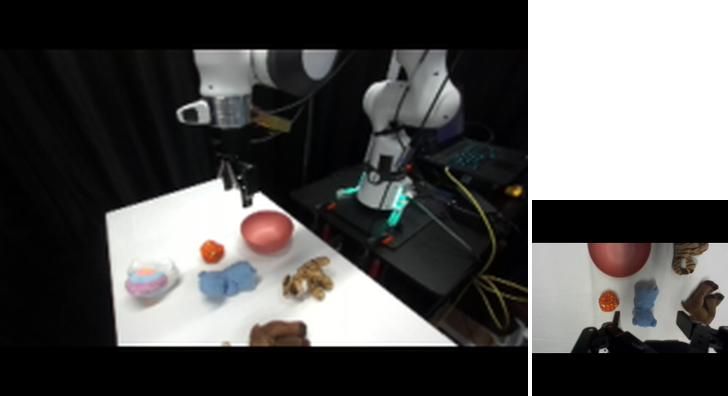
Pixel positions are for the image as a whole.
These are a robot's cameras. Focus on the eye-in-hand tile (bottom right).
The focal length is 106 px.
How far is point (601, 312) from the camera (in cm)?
42.0
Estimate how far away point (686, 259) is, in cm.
30.5
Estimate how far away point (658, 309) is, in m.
0.414
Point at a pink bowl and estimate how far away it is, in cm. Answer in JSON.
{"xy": [619, 258], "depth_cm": 34.6}
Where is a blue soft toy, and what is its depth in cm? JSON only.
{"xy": [645, 304], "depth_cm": 35.0}
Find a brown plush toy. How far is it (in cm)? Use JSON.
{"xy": [703, 301], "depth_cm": 37.4}
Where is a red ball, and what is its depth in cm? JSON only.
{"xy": [608, 301], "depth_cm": 35.2}
